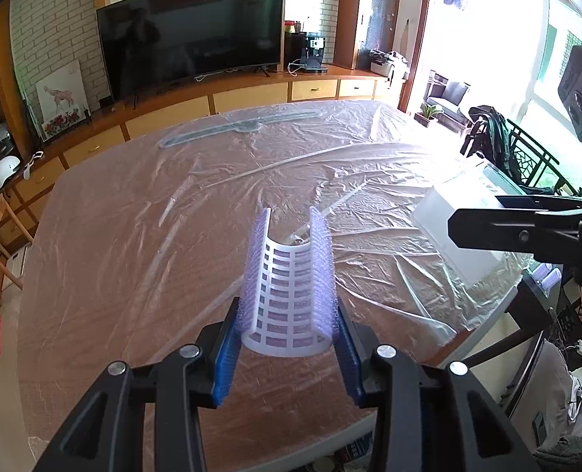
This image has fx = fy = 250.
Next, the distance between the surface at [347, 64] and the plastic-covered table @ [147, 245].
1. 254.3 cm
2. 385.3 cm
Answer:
1.
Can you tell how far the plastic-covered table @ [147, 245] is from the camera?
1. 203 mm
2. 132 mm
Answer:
1.
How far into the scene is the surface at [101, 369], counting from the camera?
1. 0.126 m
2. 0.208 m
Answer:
1.
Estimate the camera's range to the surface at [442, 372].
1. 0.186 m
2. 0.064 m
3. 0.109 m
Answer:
2.
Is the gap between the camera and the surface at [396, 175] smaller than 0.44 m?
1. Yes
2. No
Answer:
1.
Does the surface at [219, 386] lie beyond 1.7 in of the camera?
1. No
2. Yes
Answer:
2.
